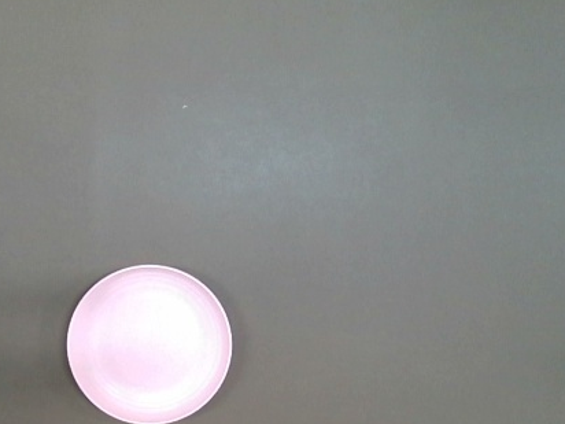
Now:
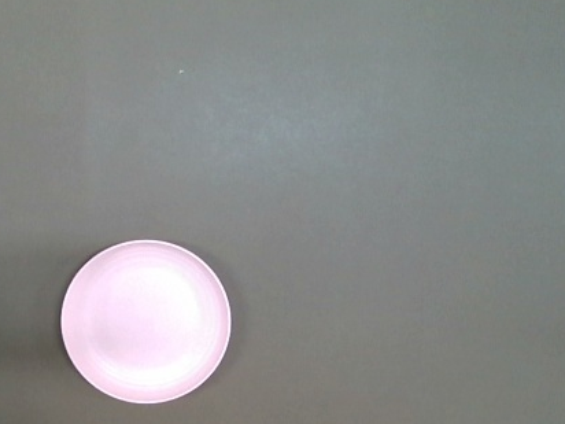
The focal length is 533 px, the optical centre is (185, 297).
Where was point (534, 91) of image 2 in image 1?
[519, 125]
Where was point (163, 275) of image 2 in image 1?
[167, 299]
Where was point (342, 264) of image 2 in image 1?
[339, 289]
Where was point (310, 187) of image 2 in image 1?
[308, 215]
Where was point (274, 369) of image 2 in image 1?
[275, 392]
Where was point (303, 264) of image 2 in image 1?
[302, 289]
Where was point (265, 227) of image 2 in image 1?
[265, 253]
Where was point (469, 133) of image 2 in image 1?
[459, 165]
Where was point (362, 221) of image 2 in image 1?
[359, 248]
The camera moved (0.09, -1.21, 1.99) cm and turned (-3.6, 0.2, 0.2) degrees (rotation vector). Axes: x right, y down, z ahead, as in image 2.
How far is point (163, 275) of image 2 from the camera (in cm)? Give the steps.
Same point in image 1: (167, 299)
Lens distortion: small
Without the rotation = (167, 299) rotated by (3.6, -0.2, -0.2) degrees = (165, 266)
Parallax in y = 266 - 275 = -9 px, too small to triangulate
Depth ≈ 61.9 cm
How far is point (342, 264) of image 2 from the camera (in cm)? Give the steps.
Same point in image 1: (339, 289)
Lens distortion: small
Without the rotation = (339, 289) rotated by (3.6, -0.2, -0.2) degrees = (337, 255)
Parallax in y = 255 - 264 = -9 px, too small to triangulate
Depth ≈ 63.3 cm
